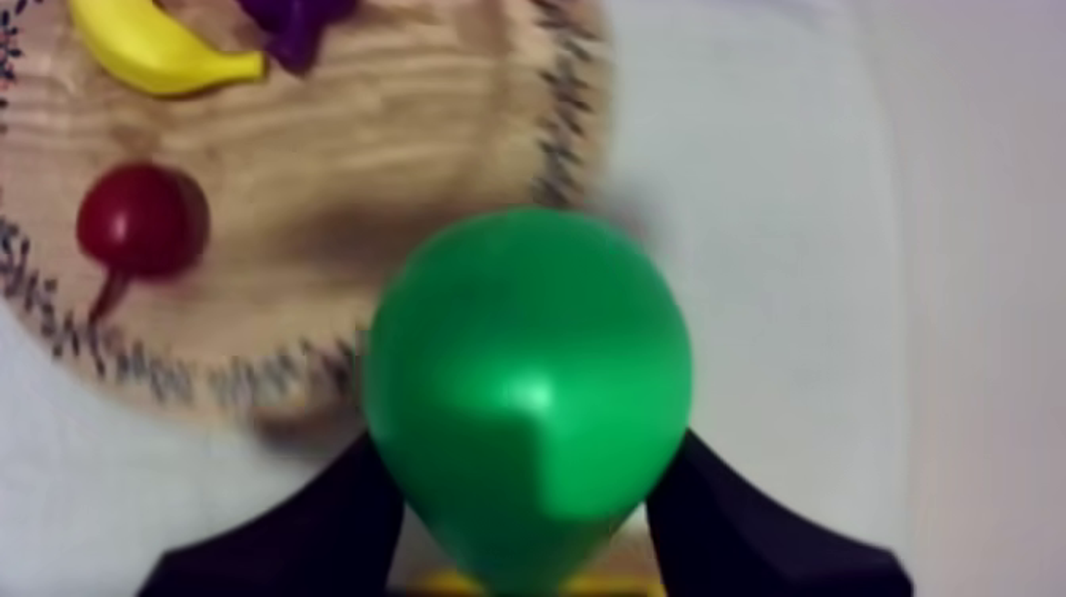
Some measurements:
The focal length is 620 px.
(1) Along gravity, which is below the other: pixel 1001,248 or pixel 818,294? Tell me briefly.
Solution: It's pixel 818,294.
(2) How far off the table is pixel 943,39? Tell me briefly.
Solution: Its height is 4.5 centimeters.
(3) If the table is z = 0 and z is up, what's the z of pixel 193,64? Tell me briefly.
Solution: Its height is 2.1 centimeters.
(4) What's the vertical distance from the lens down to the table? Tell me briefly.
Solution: The camera is at 25.4 centimeters.
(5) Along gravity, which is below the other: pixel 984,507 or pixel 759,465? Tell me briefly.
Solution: Pixel 759,465 is lower.
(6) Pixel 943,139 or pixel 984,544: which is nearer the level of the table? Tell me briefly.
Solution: Pixel 943,139 is lower.
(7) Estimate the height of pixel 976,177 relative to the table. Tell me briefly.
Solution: It's 5.1 centimeters up.
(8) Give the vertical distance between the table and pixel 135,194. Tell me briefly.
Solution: Its height is 4.3 centimeters.
